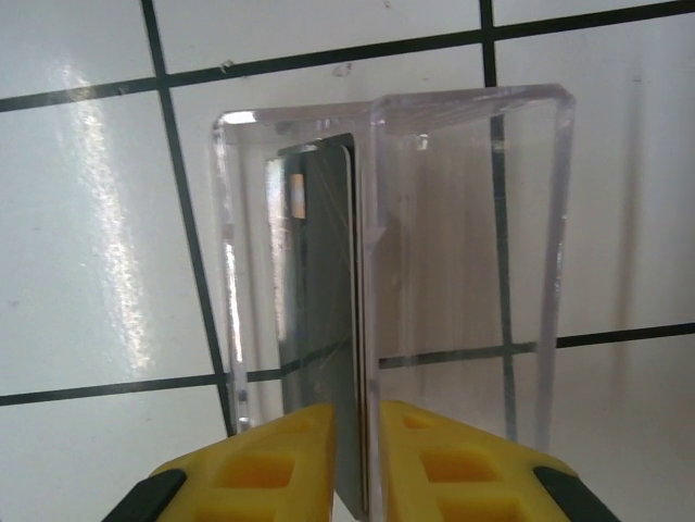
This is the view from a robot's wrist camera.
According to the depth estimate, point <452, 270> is 14.0 centimetres from the camera.
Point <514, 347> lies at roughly 14.5 centimetres from the camera.
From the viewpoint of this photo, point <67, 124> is 13.5 centimetres away.
